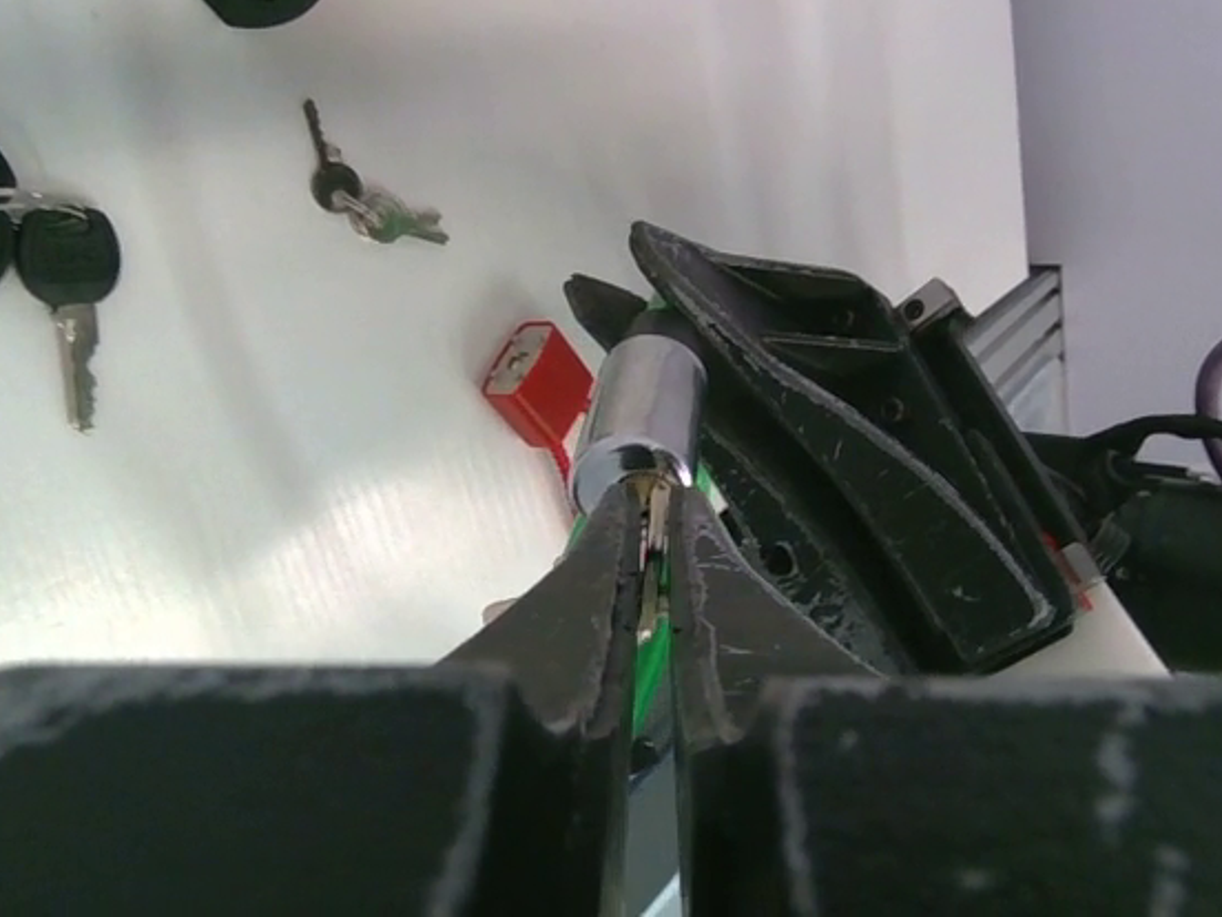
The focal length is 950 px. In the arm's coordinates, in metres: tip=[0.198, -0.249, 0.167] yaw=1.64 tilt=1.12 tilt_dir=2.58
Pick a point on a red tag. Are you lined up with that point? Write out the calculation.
Red tag: at (539, 384)
Going straight down, the gripper lands at: (188, 426)
Error right in the image ~ 0.111 m
Error up in the image ~ 0.006 m
Image right, in the arm's axes = (cos(yaw), sin(yaw)) = (cos(1.64), sin(1.64)) = (-0.069, 0.998)
Image up, in the arm's axes = (-sin(yaw), cos(yaw)) = (-0.998, -0.069)
Move = error right * image right + error up * image up = 0.111 * (-0.069, 0.998) + 0.006 * (-0.998, -0.069) = (-0.014, 0.110) m
New position = tip + move = (0.198, -0.249) + (-0.014, 0.110) = (0.184, -0.139) m
Length of the move = sqrt((-0.014)**2 + 0.110**2) = 0.111 m
Lined up (within 0.02 m)? 0.111 >= 0.02, so no
